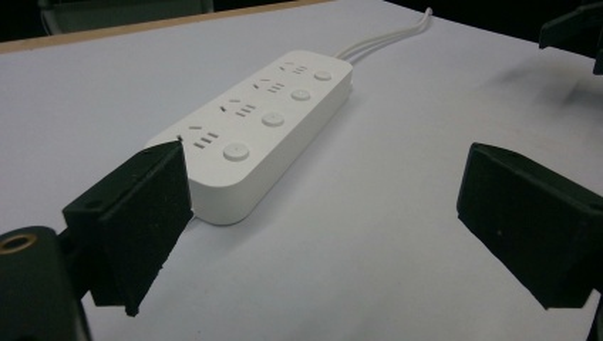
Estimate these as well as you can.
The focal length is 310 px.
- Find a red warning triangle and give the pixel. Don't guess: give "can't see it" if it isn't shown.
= can't see it
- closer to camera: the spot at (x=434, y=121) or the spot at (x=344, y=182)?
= spot at (x=344, y=182)
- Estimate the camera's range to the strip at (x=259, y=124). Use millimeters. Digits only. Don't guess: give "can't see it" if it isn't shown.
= 207
